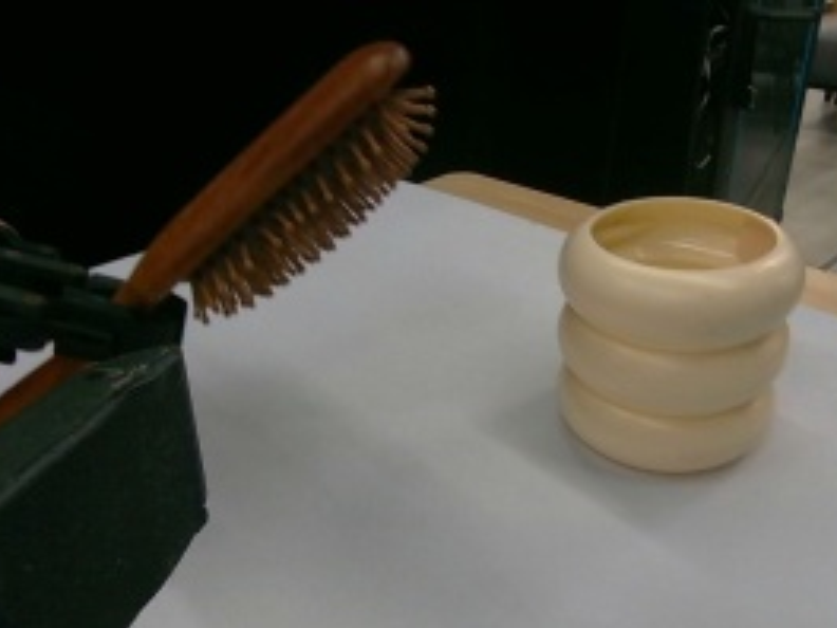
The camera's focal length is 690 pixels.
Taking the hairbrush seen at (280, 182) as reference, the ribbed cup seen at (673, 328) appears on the right side in the photo.
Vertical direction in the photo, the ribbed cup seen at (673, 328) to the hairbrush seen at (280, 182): up.
